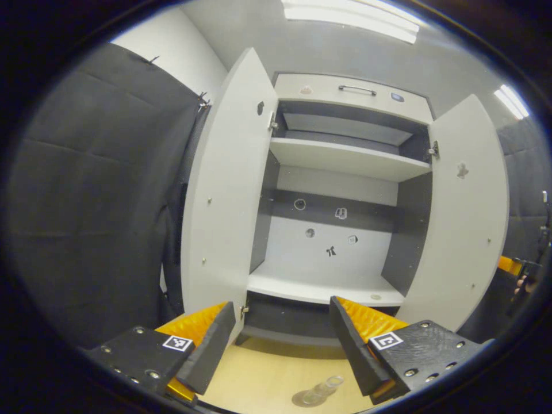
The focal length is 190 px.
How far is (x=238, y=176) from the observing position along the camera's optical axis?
35.2 centimetres

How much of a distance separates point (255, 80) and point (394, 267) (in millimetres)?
780

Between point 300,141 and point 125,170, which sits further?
point 125,170

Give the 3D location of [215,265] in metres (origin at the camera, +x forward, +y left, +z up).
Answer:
(0.302, 0.108, -0.120)

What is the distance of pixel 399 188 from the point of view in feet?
2.085

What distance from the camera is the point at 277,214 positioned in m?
0.772

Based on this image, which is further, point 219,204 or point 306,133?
point 306,133

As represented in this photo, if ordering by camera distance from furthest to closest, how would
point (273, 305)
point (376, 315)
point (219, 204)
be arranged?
point (273, 305) → point (219, 204) → point (376, 315)

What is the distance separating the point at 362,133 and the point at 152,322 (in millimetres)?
1693

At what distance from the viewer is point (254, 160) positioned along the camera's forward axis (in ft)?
1.377

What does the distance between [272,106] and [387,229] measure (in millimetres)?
669

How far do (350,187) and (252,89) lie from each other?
1.830 feet

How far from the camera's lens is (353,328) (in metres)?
0.087

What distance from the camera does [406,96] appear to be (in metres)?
0.397

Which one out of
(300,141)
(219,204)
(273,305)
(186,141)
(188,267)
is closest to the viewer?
(188,267)

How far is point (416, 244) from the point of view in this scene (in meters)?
0.436

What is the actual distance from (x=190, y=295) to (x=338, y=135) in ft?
2.676

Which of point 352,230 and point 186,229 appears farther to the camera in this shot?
point 352,230

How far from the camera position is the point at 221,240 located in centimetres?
31.8

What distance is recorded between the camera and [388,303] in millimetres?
386

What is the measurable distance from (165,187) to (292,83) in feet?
3.063

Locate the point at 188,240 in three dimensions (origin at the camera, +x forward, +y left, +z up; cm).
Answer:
(22.5, 11.7, -5.0)

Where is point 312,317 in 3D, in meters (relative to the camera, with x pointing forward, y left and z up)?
(0.601, -0.147, -0.501)
